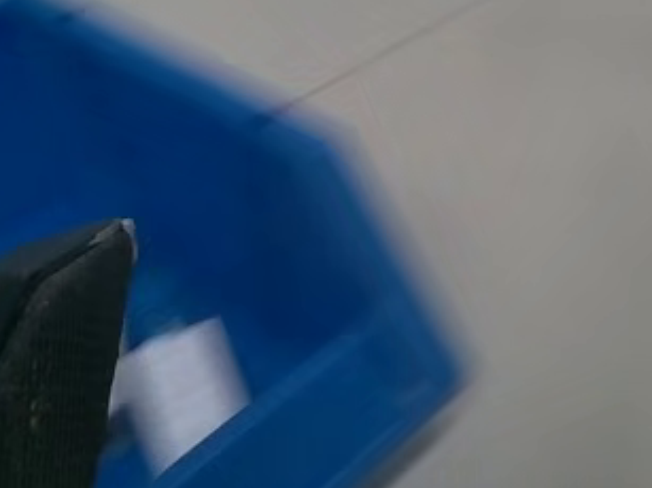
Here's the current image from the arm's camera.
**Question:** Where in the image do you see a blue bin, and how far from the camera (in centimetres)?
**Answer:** (294, 187), 20 centimeters

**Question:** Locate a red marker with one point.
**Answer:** No red marker in this image.

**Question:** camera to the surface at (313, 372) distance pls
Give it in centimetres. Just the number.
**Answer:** 17

